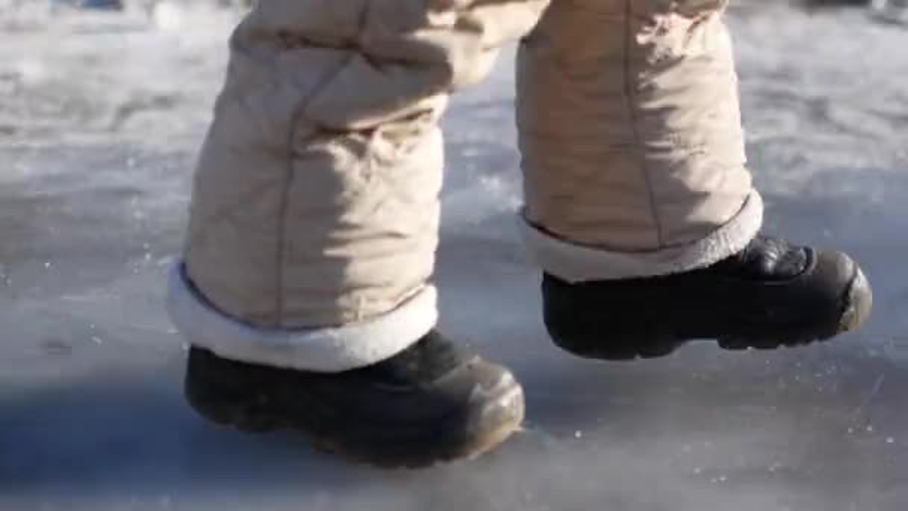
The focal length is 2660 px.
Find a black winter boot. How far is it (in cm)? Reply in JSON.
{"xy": [371, 404], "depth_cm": 149.7}
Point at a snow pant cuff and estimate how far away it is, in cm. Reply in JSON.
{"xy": [299, 341], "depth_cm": 147.1}
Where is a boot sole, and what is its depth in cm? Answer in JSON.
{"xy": [390, 447], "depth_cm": 150.2}
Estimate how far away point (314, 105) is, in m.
1.427
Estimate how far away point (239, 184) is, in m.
1.462
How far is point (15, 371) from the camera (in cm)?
168.8
